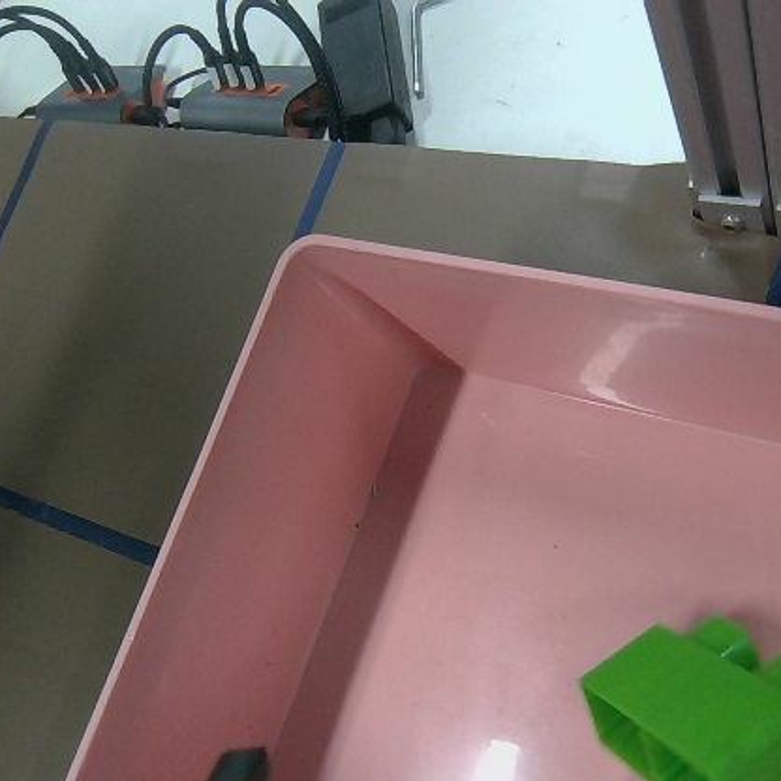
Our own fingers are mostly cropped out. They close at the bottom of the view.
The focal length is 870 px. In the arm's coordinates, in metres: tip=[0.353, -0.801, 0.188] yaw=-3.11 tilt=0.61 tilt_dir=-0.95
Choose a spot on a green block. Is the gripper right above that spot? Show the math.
Green block: pixel (716, 727)
Going straight down, the gripper lands at: (665, 778)
Gap right in the picture ≈ 0.019 m
Gap up in the picture ≈ 0.014 m
Picture right, in the arm's axes = (cos(yaw), sin(yaw)) = (cos(-3.11), sin(-3.11)) = (-1.000, -0.032)
Picture up, in the arm's axes = (-sin(yaw), cos(yaw)) = (0.032, -1.000)
Move = gap right × picture right + gap up × picture up = 0.019 × (-1.000, -0.032) + 0.014 × (0.032, -1.000) = (-0.019, -0.015) m
Target = tip + move = (0.353, -0.801) + (-0.019, -0.015) = (0.334, -0.816) m
Distance to move = √((-0.019)² + (-0.015)²) = 0.024 m
Lined up (within 0.02 m)? 0.024 ≥ 0.02, so no
